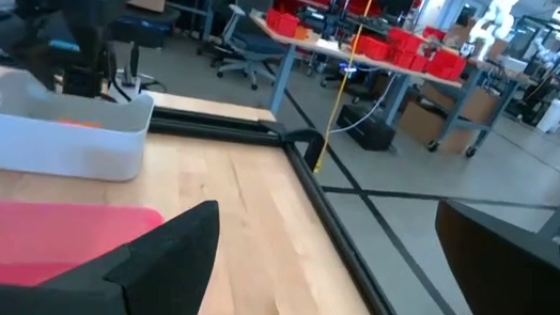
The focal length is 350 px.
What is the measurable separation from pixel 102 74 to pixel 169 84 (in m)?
2.57

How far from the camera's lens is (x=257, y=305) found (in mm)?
362

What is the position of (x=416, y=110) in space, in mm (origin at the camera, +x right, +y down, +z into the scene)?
(1452, -501, 3619)

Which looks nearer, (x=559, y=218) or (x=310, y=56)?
(x=559, y=218)

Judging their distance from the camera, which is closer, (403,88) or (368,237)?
(368,237)

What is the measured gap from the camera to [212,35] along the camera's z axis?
164.56 inches

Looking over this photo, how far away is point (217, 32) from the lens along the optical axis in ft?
13.70

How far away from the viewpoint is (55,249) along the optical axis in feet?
1.10

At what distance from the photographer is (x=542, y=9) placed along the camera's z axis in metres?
4.68

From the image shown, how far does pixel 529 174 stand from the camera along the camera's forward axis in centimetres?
370.5

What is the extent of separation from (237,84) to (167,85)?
0.77m

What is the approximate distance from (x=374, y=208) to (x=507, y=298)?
221.9 centimetres

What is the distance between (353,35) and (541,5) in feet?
12.61

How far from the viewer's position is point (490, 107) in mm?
3404

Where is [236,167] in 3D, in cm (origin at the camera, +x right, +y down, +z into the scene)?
(-7.2, 1.6, 58.5)

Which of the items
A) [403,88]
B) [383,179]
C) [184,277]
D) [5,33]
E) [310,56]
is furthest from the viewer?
[310,56]

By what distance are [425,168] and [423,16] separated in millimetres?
2807

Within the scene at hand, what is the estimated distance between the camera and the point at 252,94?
335.3cm

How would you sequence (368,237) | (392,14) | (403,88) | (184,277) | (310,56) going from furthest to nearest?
(310,56) → (392,14) → (403,88) → (368,237) → (184,277)

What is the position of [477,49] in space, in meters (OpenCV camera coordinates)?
(1.773, -0.970, 3.012)

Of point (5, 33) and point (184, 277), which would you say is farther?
point (5, 33)

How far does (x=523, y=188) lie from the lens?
3.30m

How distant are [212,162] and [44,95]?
0.862 ft
